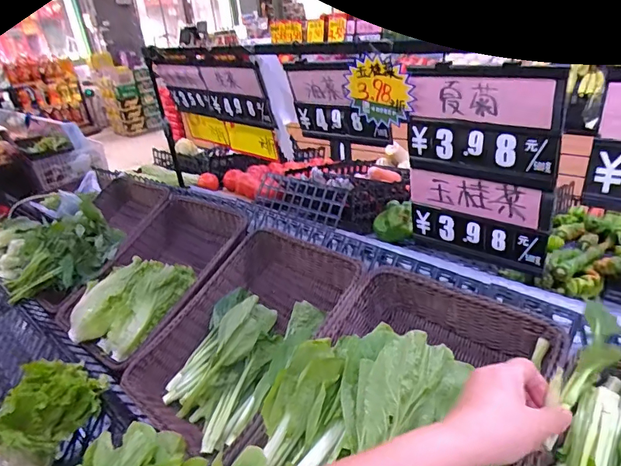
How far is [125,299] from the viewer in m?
0.815

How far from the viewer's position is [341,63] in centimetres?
77.2

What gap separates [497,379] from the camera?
376mm

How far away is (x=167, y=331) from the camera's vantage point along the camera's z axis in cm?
80.4

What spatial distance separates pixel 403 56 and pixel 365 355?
0.432 metres

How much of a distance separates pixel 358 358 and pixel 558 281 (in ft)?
1.513

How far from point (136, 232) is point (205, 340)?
0.360m

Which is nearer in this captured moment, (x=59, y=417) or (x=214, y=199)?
(x=59, y=417)

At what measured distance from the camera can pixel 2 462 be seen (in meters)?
0.663

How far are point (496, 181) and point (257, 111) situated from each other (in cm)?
55.7

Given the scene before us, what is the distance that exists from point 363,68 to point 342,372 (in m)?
0.471

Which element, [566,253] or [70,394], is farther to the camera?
[566,253]

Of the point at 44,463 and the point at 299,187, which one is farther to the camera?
the point at 299,187

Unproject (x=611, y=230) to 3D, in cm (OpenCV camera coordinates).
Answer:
(71.1, -0.6, 107.6)

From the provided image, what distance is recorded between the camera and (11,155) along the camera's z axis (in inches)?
82.22

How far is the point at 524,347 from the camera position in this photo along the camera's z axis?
1.919 ft

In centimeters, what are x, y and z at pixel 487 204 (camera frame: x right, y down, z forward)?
(27.1, -4.4, 69.6)

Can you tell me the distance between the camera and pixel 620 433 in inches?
18.59

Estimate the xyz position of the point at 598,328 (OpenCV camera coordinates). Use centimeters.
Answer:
(27.0, 8.9, 42.8)

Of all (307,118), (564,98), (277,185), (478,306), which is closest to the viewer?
(564,98)

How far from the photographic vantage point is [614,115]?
1.658 feet

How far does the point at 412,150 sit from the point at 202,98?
61.0 cm

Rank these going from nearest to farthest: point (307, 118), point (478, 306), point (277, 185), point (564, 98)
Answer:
point (564, 98) → point (478, 306) → point (307, 118) → point (277, 185)
